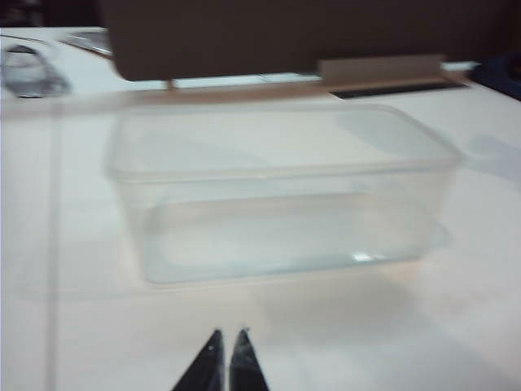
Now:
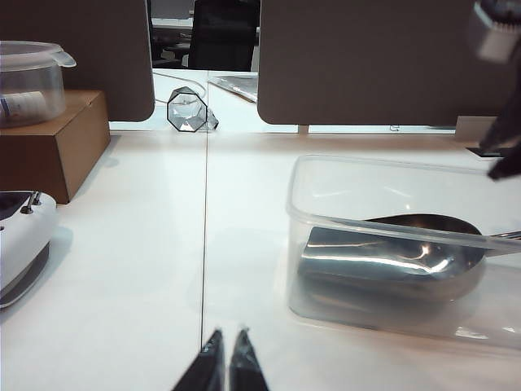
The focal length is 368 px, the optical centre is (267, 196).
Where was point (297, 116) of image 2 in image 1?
[161, 71]
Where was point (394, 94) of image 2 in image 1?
[259, 42]
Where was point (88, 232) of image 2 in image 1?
out of view
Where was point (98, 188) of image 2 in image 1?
out of view
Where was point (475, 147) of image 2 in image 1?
[337, 90]
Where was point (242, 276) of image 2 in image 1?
[97, 252]
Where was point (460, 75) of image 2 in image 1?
[318, 18]
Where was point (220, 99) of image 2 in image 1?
[73, 59]
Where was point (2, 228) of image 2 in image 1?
out of view
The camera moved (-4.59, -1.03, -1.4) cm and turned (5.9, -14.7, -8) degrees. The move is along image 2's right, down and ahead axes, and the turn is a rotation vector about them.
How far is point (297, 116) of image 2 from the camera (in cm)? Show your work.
Match in image 1: (161, 71)
Lens distortion: small
Without the rotation = (161, 71) rotated by (-5.9, 14.7, 8) degrees = (274, 109)
Parallax in x = 274 - 297 = -23 px
Pixels from centre = 274 - 267 = 7 px
Depth = (focal length × move right - pixels from centre × move ahead) / parallax = (368 × (-4.59) - 7 × (-1.4)) / (-23) = (-1689.12 - (-9.8)) / (-23) = -1679.32 / (-23) = 73.0 cm
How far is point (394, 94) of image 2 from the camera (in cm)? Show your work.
Match in image 1: (259, 42)
Lens distortion: small
Without the rotation = (259, 42) rotated by (-5.9, 14.7, 8) degrees = (373, 87)
Parallax in x = 373 - 394 = -21 px
Pixels from centre = 373 - 267 = 106 px
Depth = (focal length × move right - pixels from centre × move ahead) / parallax = (368 × (-4.59) - 106 × (-1.4)) / (-21) = (-1689.12 - (-148.4)) / (-21) = -1540.72 / (-21) = 73.4 cm
